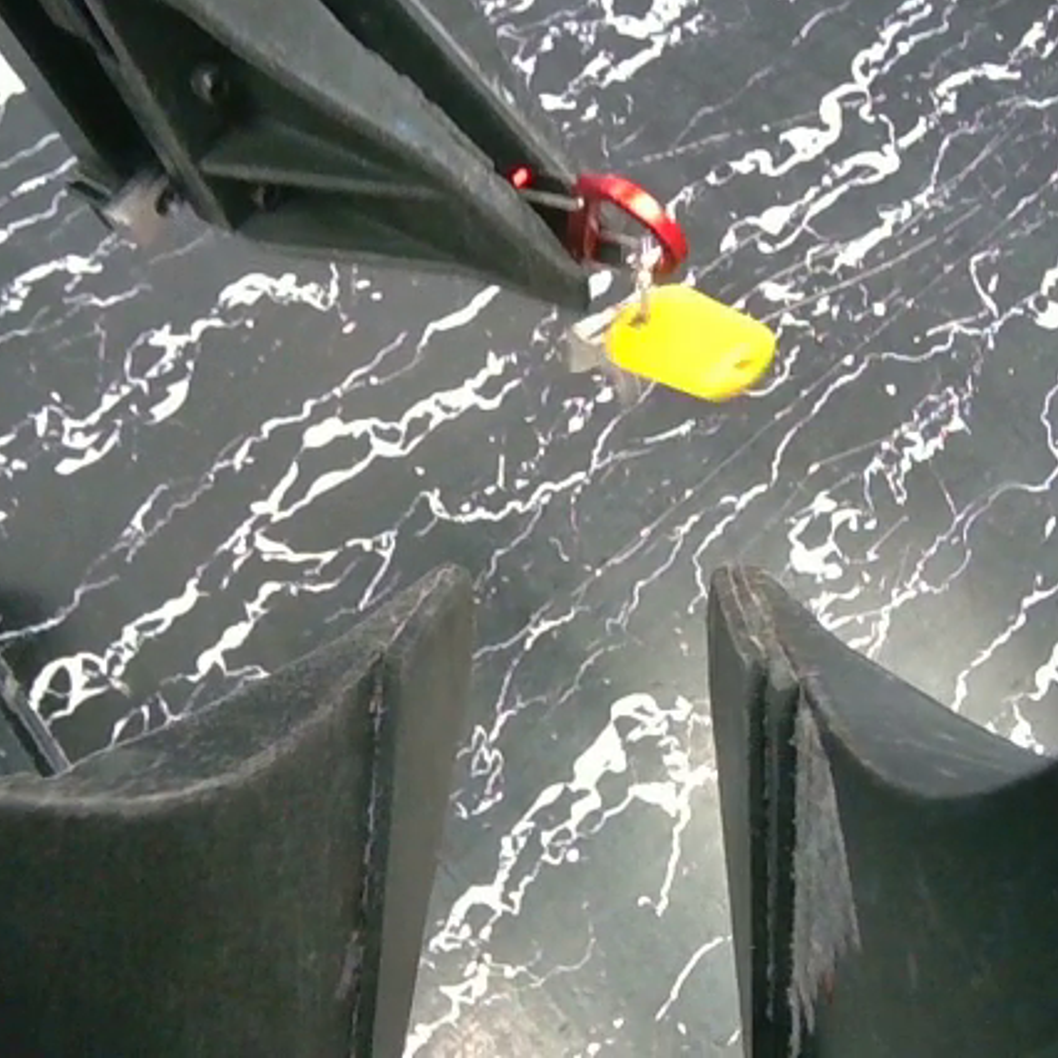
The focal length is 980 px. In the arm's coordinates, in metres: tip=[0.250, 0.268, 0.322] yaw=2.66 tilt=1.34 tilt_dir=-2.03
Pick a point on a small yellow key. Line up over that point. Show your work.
Small yellow key: at (676, 339)
Where the gripper would land: (661, 823)
Gap right in the picture: about 0.013 m
Gap up in the picture: about 0.057 m
Picture right, in the arm's axes = (cos(yaw), sin(yaw)) = (cos(2.66), sin(2.66)) = (-0.886, 0.463)
Picture up, in the arm's axes = (-sin(yaw), cos(yaw)) = (-0.463, -0.886)
Move = gap right * picture right + gap up * picture up = 0.013 * (-0.886, 0.463) + 0.057 * (-0.463, -0.886) = (-0.038, -0.044) m
Target = tip + move = (0.250, 0.268) + (-0.038, -0.044) = (0.212, 0.224) m
Length of the move = sqrt((-0.038)^2 + (-0.044)^2) = 0.058 m
Lined up already (within 0.02 m)? 0.058 >= 0.02, so no
